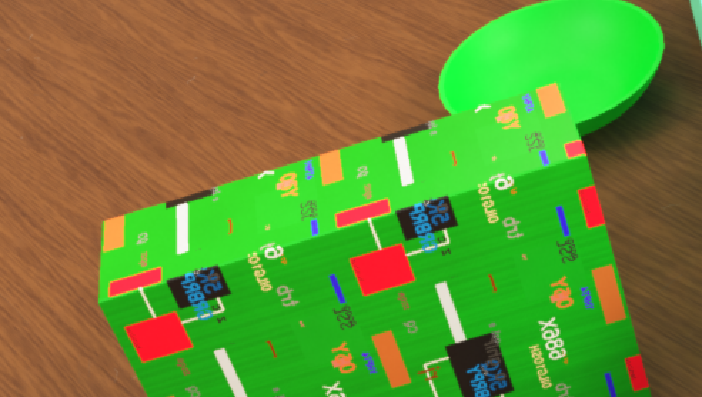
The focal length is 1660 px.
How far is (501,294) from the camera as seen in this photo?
74.8cm

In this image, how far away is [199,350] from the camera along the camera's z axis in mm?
751

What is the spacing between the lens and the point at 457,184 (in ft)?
2.354

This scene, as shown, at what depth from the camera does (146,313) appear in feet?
2.414

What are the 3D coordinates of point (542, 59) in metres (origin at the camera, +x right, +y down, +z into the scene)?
(0.122, -0.089, 1.054)

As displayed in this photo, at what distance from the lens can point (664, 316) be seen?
85.2 centimetres

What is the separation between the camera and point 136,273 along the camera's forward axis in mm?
737

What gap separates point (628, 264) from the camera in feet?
2.922

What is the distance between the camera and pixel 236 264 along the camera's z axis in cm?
72.5

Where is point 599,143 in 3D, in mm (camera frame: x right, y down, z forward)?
(148, -33, 981)

